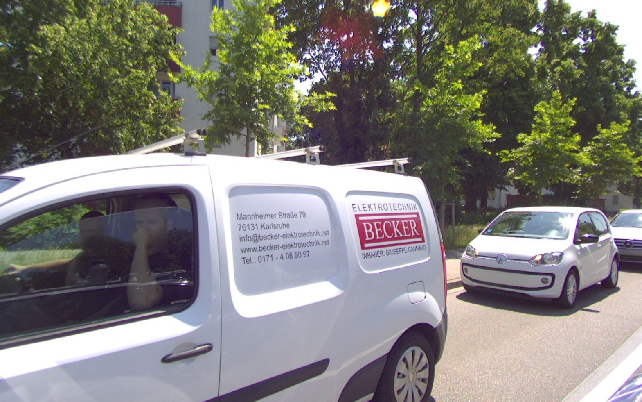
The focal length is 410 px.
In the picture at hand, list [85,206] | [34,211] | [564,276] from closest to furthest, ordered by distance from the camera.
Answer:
[34,211], [85,206], [564,276]

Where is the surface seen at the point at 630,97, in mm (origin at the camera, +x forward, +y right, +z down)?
(34589, 24630, -7956)

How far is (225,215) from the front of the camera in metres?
1.94

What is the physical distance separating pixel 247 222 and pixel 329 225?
0.61 metres

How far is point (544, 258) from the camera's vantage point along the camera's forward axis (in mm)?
6331

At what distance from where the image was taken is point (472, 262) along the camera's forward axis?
6880mm

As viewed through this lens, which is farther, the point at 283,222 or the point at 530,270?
the point at 530,270

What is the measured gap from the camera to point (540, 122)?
19.6 metres

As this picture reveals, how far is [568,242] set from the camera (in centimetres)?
641

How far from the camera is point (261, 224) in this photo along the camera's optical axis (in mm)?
2121

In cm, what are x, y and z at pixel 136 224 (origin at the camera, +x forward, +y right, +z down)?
(166, -78, 10)

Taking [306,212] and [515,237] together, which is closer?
[306,212]

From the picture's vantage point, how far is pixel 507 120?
28.2m

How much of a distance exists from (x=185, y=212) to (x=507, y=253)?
5767mm

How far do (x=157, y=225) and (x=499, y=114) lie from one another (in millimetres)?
26022

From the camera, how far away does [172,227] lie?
2029 millimetres

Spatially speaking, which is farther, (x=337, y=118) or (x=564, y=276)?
(x=337, y=118)

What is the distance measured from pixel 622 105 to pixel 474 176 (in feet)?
56.7

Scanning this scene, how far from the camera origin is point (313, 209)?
2.45 meters

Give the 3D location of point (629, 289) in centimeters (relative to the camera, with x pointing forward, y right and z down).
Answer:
(762, 542, 151)

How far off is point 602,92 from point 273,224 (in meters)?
38.9

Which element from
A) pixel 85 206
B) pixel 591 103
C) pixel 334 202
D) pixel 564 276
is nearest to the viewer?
pixel 85 206

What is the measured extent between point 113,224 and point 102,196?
145 millimetres
